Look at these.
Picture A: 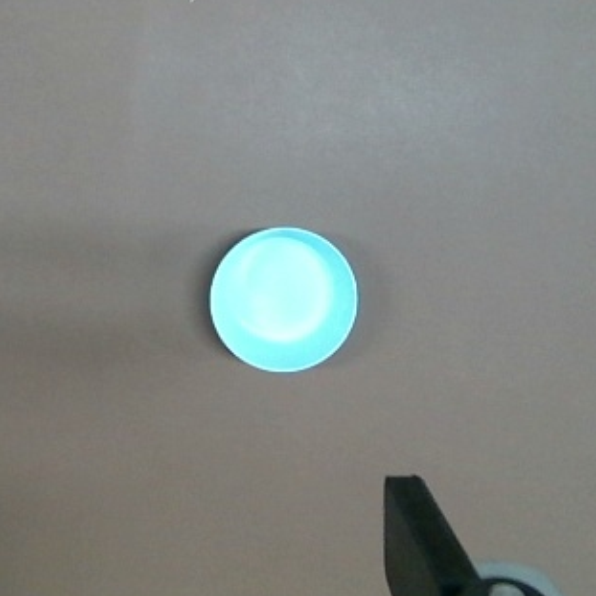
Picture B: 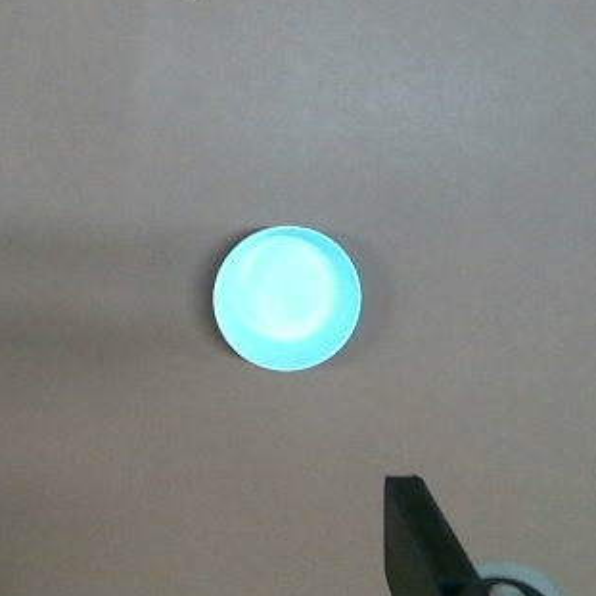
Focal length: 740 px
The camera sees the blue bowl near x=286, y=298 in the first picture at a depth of 632 mm.
